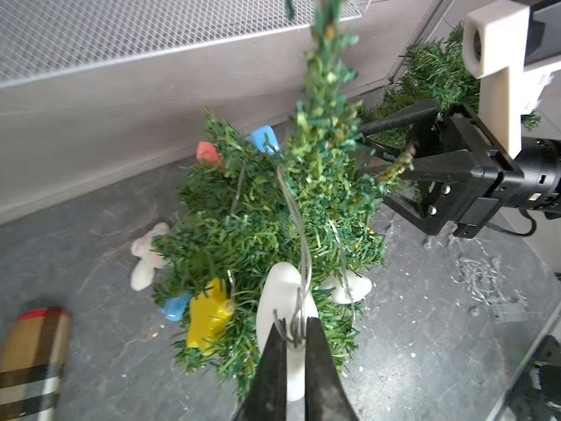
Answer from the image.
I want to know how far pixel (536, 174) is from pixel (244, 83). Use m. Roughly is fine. 0.47
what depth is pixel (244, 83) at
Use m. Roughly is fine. 0.48
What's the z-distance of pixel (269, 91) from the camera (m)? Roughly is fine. 0.53
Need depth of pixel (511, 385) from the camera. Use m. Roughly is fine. 0.45
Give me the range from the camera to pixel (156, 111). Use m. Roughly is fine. 0.44
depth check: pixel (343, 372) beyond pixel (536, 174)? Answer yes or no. yes
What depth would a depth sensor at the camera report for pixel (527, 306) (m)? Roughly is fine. 0.52
